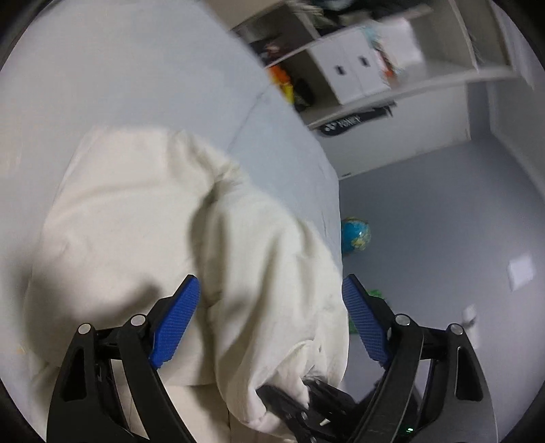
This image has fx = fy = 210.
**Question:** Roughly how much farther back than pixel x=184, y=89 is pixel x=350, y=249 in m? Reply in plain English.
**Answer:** From the camera, pixel x=350, y=249 is more distant than pixel x=184, y=89 by 1.24 meters.

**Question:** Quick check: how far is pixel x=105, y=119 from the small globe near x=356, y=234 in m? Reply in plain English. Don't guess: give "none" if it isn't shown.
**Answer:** The distance of pixel x=105, y=119 from the small globe near x=356, y=234 is about 1.58 meters.

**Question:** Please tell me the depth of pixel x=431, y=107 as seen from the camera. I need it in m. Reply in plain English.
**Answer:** Pixel x=431, y=107 appears at a camera distance of 1.34 meters.

